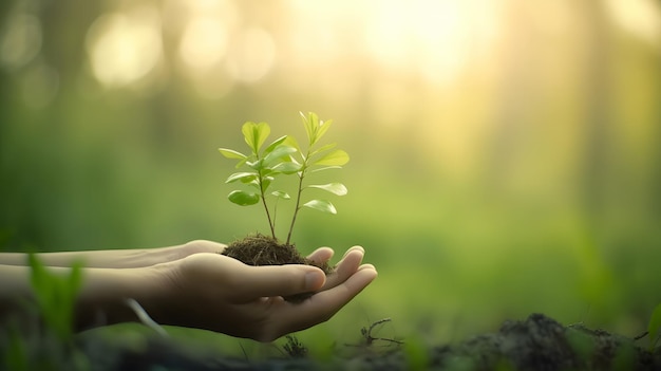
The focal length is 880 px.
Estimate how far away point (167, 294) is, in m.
0.640
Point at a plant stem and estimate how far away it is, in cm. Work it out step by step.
Position in the image: (298, 196)
Opposite edges: (287, 244), (308, 148)
Apparent size = √((308 − 287)² + (244 − 148)²) = 98 px
True size ≈ 8.0 cm
Distance from the camera = focal length × true size ÷ apparent size = 880 × 8.0 ÷ 98 = 71.8 cm
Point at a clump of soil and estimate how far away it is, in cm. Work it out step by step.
Position in the image: (270, 256)
Opposite edges: (230, 243), (328, 274)
Apparent size = √((328 − 230)² + (274 − 243)²) = 103 px
True size ≈ 8.1 cm
Distance from the camera = focal length × true size ÷ apparent size = 880 × 8.1 ÷ 103 = 69.2 cm
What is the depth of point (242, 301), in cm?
64.5
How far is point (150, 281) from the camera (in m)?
0.630
